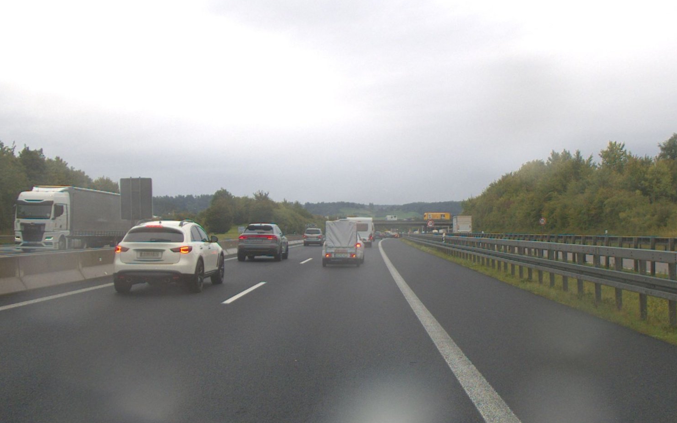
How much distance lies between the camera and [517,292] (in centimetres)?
1814

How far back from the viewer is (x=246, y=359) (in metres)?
8.80

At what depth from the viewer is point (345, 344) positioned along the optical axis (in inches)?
379

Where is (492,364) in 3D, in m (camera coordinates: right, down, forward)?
(1.73, 1.64, 8.19)

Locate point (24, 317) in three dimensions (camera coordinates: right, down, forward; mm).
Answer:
(-5270, 1700, 12756)

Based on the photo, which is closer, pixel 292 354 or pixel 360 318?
pixel 292 354

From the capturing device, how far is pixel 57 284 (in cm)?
1881

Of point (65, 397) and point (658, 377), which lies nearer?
point (65, 397)

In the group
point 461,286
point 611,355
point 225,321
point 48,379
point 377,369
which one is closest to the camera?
point 48,379

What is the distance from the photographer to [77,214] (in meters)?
50.6

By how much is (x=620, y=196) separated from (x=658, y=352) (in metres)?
59.6

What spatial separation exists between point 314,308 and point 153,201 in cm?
1767

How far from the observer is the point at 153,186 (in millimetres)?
30534

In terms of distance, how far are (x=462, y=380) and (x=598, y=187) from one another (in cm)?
7006

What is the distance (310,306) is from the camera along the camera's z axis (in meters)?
14.6

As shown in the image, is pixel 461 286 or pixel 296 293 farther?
pixel 461 286

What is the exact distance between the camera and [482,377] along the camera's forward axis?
766 cm

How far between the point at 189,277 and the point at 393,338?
7.38 meters

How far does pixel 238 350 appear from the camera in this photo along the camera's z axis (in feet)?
31.5

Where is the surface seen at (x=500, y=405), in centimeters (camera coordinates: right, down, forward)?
(142, 163, 641)

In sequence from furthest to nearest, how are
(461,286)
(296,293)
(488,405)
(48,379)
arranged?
(461,286) → (296,293) → (48,379) → (488,405)

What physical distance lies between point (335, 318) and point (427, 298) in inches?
168

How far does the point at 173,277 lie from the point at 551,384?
10.8 meters
